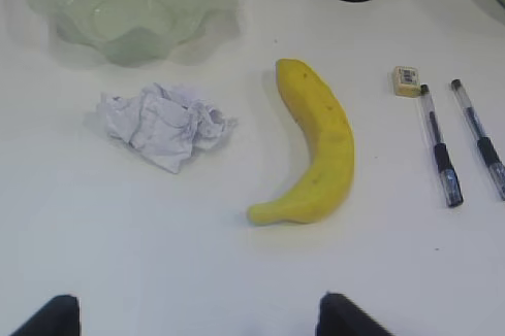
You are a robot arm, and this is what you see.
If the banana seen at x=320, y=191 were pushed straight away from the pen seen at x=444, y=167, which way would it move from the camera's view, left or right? left
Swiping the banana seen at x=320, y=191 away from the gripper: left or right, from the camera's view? right
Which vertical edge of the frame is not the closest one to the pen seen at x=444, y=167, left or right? left
